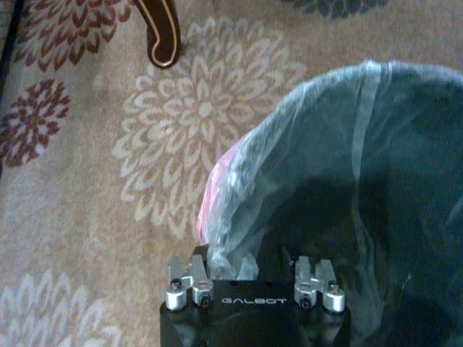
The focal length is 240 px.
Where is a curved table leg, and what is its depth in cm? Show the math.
Location: (160, 52)
Opposite edges: (147, 35), (178, 27)
Size in pixels = √((178 - 147)² + (35 - 27)²) = 32 px
Actual size ≈ 7.1 cm
Distance from the camera = focal length · actual size / size in pixels = 240 · 7.1 / 32 = 53.2 cm
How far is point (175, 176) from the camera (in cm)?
47.6
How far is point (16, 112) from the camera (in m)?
0.66
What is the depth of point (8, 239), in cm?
51.2
